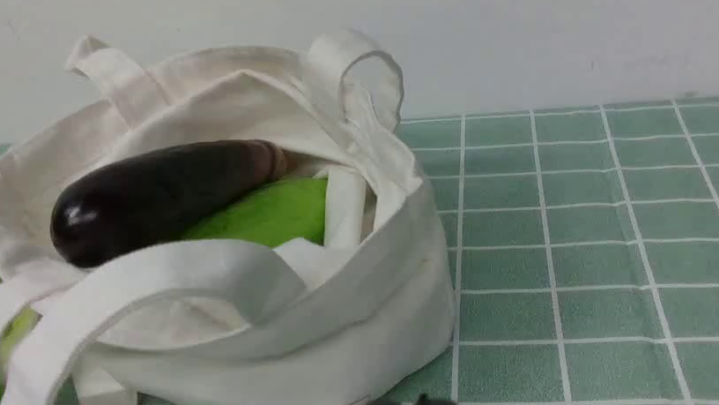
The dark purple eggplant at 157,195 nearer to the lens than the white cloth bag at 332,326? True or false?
false

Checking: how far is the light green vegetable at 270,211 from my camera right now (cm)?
around 42.6 cm

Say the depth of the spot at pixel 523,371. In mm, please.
around 373 mm

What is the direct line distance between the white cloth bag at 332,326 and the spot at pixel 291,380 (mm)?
around 29 mm

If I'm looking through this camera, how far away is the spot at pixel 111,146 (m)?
around 0.441 m

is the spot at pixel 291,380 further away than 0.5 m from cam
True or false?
false

